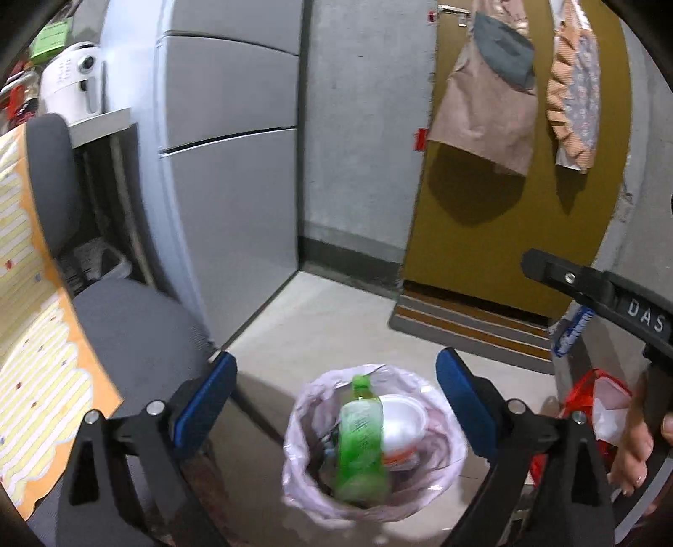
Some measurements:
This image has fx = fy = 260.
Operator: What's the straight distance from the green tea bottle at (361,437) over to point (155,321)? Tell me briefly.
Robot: Approximately 27.0 centimeters.
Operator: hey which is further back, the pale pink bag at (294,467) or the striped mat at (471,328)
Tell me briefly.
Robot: The striped mat is further away.
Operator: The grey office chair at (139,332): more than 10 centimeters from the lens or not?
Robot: Yes.
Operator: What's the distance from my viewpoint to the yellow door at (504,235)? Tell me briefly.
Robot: The depth is 71.4 centimeters.
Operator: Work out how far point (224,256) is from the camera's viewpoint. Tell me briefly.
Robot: The camera is 65.5 centimeters from point (224,256).
